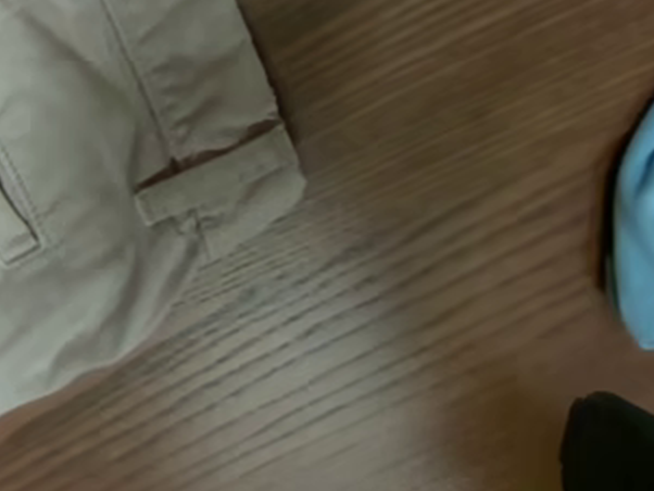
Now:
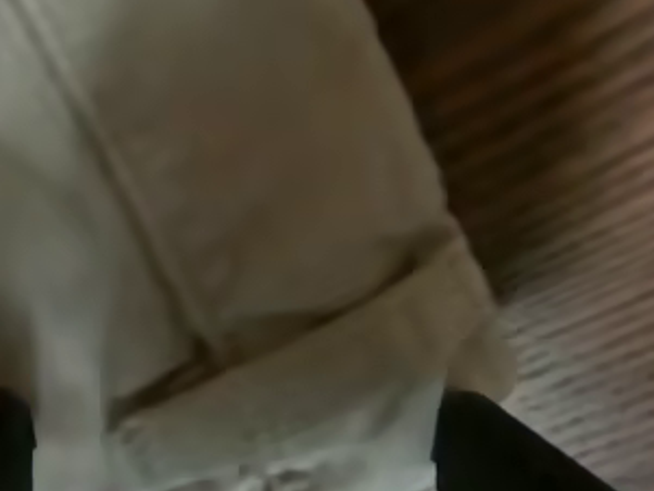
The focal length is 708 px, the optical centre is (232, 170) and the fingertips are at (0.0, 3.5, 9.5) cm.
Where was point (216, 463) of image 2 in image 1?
[177, 210]
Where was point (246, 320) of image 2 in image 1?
[192, 152]
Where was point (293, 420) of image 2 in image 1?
[209, 193]
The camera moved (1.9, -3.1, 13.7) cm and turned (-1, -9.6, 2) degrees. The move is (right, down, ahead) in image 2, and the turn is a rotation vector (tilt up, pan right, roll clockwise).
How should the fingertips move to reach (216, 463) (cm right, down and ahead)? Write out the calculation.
In image 1: (177, 210)
Lens distortion: small
With the camera's turn undone = (177, 210) rotated by (1, 9.6, -2) degrees = (297, 197)
Parallax in y = 197 - 463 = -266 px
Pixels from centre = 197 - 170 = 27 px
Depth = (focal length * move down - pixels from centre * move ahead) / parallax = (708 * (-3.1) - 27 * 13.7) / (-266) = (-2194.8 - 369.9) / (-266) = -2564.7 / (-266) = 9.6 cm
Right of the camera = (x - centre x) * depth / focal length = (216 - 232) * 9.6 / 708 = -0.2 cm
Down from the camera = (y - centre y) * depth / focal length = (463 - 170) * 9.6 / 708 = 4.0 cm
From the fingertips = (right, down, depth) - fingertips = (-0.2, 4.0, 9.6) - (0.0, 3.5, 9.5) = (-0.2, 0.5, 0.1) cm
Between the fingers? yes
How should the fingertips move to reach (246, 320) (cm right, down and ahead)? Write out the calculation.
In image 1: (192, 152)
Lens distortion: small
With the camera's turn undone = (192, 152) rotated by (1, 9.6, -2) degrees = (310, 139)
Parallax in y = 139 - 320 = -181 px
Pixels from centre = 139 - 170 = -31 px
Depth = (focal length * move down - pixels from centre * move ahead) / parallax = (708 * (-3.1) - (-31) * 13.7) / (-181) = (-2194.8 - (-424.7)) / (-181) = -1770.1 / (-181) = 9.8 cm
Right of the camera = (x - centre x) * depth / focal length = (246 - 232) * 9.8 / 708 = 0.2 cm
Down from the camera = (y - centre y) * depth / focal length = (320 - 170) * 9.8 / 708 = 2.1 cm
From the fingertips = (right, down, depth) - fingertips = (0.2, 2.1, 9.8) - (0.0, 3.5, 9.5) = (0.2, -1.4, 0.3) cm
Between the fingers? maybe
